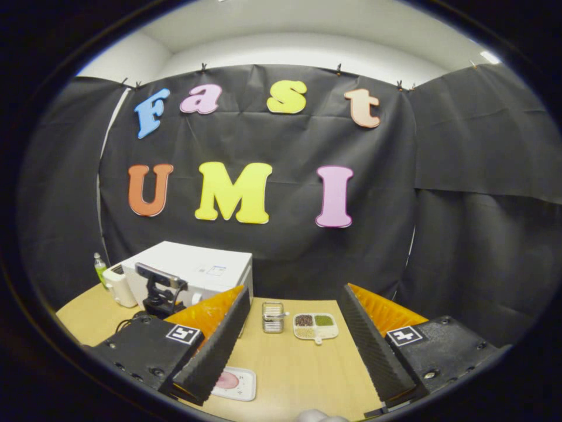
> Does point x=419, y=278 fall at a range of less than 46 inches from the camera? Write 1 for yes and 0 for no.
1
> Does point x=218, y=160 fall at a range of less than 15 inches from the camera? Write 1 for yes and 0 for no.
0
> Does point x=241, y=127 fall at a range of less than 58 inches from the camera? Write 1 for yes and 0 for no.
1
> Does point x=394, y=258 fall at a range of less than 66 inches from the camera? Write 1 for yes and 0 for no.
1
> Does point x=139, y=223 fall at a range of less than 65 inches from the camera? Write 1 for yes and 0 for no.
1
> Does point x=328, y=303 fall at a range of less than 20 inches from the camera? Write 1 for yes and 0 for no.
0
